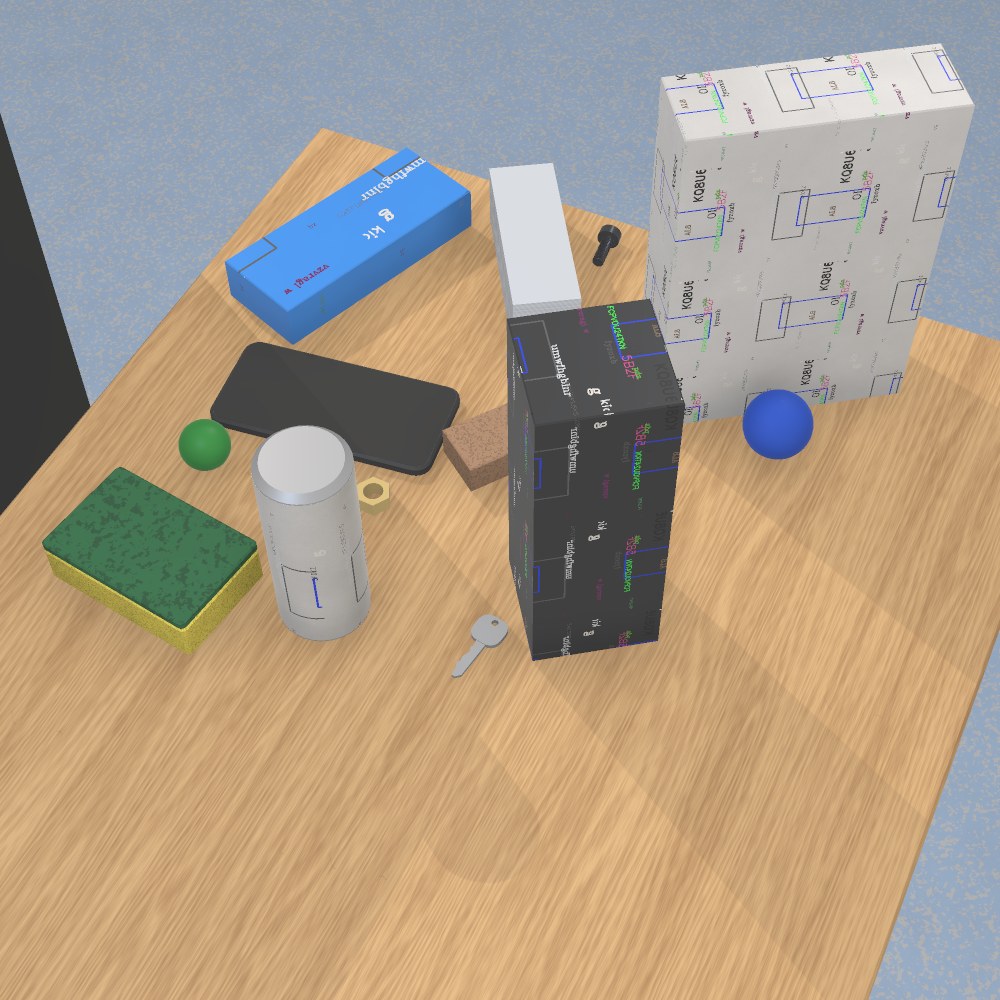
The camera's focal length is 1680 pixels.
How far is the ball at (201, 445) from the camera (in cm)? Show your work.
Actual size ~ 3.1 cm
Edge pixels: (178, 445), (230, 445)
Size in pixels = 230 - 178 = 52 px
Depth = focal length * actual size / size in pixels = 1680 * 3.1 / 52 = 100.2 cm
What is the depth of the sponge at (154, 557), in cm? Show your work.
Actual size ~ 11.0 cm
Edge pixels: (73, 510), (234, 605)
Size in pixels = sqrt((234 - 73)**2 + (605 - 510)**2) = 187 px
Depth = focal length * actual size / size in pixels = 1680 * 11.0 / 187 = 98.8 cm
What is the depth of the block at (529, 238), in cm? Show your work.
Actual size ~ 4.7 cm
Edge pixels: (495, 245), (567, 232)
Size in pixels = sqrt((567 - 495)**2 + (245 - 232)**2) = 73 px
Depth = focal length * actual size / size in pixels = 1680 * 4.7 / 73 = 108.2 cm
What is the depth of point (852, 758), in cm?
90.6
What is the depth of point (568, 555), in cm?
87.2
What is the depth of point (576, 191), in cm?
256.4
